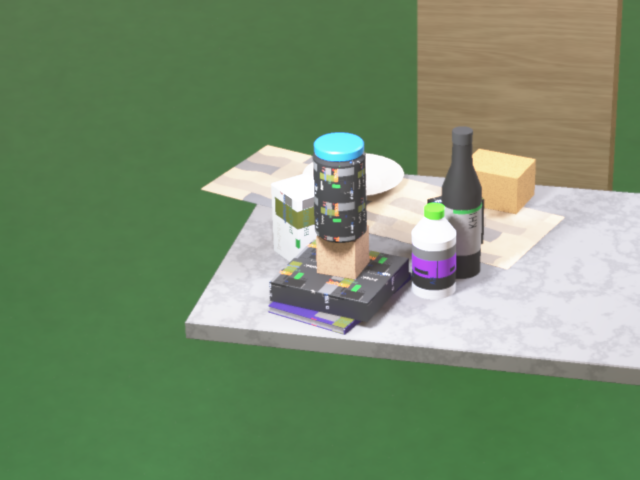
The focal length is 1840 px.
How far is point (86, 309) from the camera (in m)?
4.600
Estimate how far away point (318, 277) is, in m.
2.687
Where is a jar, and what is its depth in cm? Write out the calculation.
Pixel: (339, 188)
Opposite edges: (340, 133), (340, 242)
Size in pixels = 242 - 133 = 109 px
Physical size ~ 15.6 cm
Depth = focal length * physical size / size in pixels = 1840 * 15.6 / 109 = 263.3 cm
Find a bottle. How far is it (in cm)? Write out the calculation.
Pixel: (433, 255)
Opposite edges: (434, 203), (434, 298)
Size in pixels = 298 - 203 = 95 px
Physical size ~ 14.2 cm
Depth = focal length * physical size / size in pixels = 1840 * 14.2 / 95 = 275.0 cm
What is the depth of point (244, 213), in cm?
505.6
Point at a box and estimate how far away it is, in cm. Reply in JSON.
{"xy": [505, 180], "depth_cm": 293.2}
